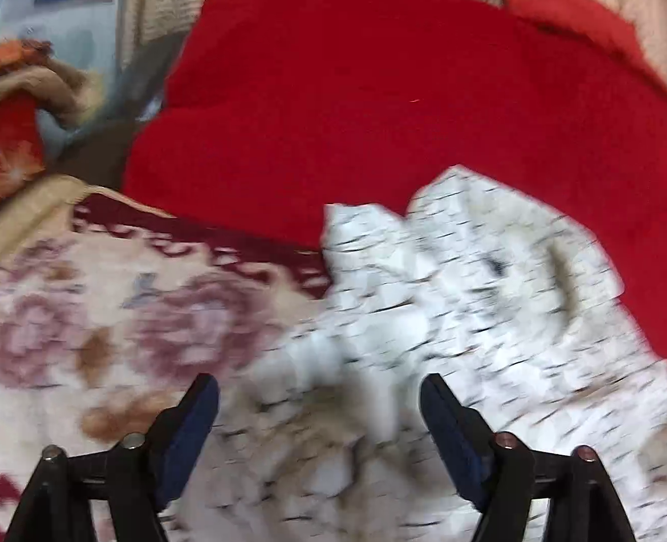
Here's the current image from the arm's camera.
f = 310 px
Question: Find the flowered blanket. Give the pixel, then the depth in cm.
Answer: (65, 330), 20.3 cm

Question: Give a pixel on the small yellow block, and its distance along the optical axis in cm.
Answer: Not in view.

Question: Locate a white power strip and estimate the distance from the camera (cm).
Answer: Not found.

Question: Depth to the surface at (168, 60), please.
Answer: 61.3 cm.

